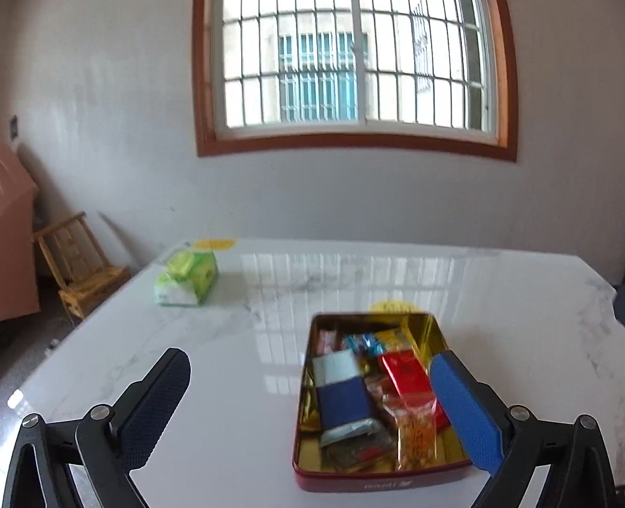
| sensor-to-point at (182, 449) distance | 238 millimeters |
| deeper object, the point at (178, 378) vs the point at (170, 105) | the point at (170, 105) |
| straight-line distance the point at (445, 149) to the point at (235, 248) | 989 millimeters |
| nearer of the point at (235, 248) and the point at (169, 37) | the point at (235, 248) |
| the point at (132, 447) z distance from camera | 54 millimeters |
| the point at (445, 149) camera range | 1123 millimeters |
